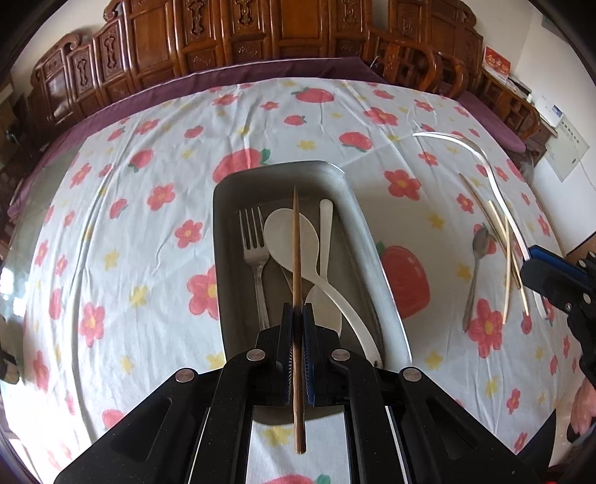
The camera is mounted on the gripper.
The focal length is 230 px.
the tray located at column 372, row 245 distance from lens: 17.0 centimetres
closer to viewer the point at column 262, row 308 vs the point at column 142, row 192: The point at column 262, row 308
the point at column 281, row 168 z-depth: 20.7 centimetres
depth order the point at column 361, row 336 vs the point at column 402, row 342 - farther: The point at column 361, row 336
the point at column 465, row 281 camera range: 21.4 centimetres
